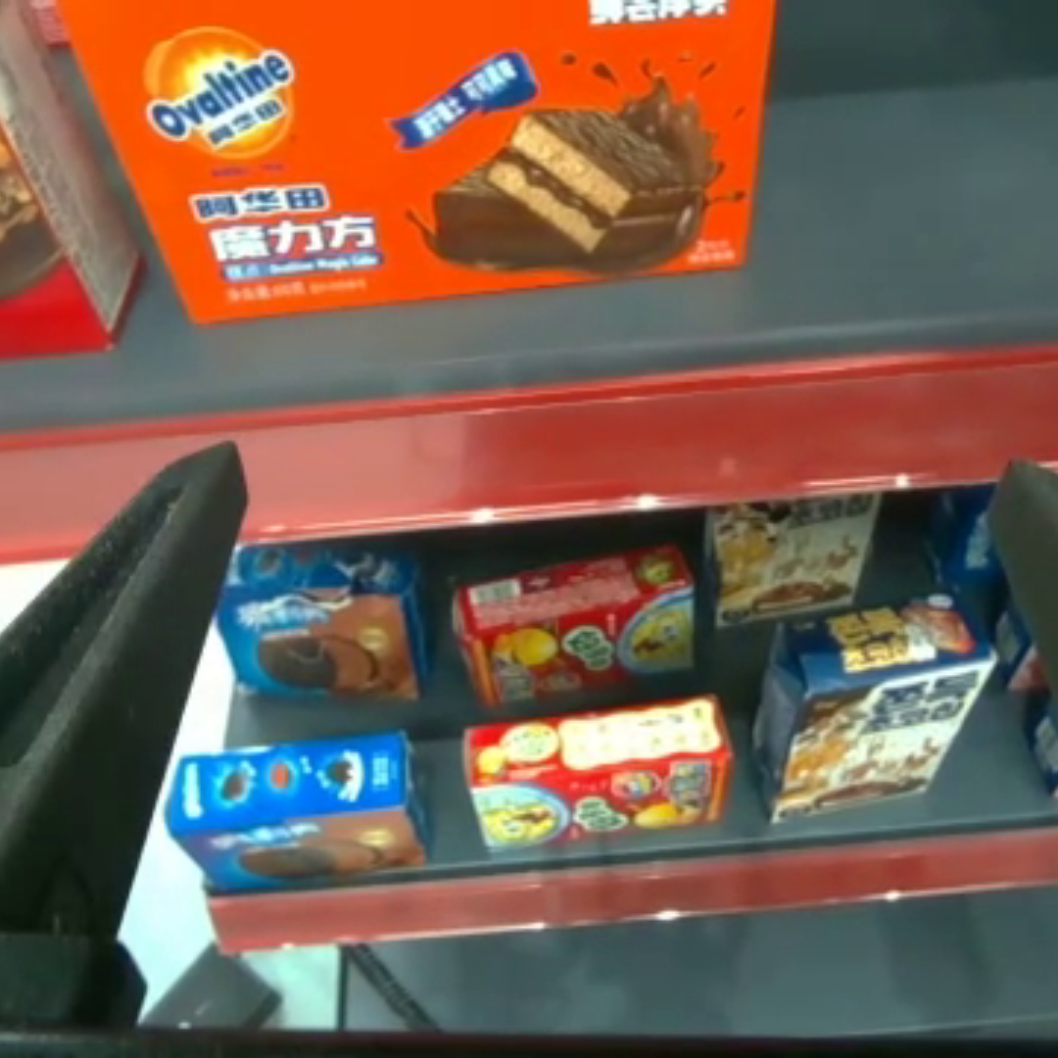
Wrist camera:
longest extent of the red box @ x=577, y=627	142 millimetres
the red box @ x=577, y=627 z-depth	589 millimetres
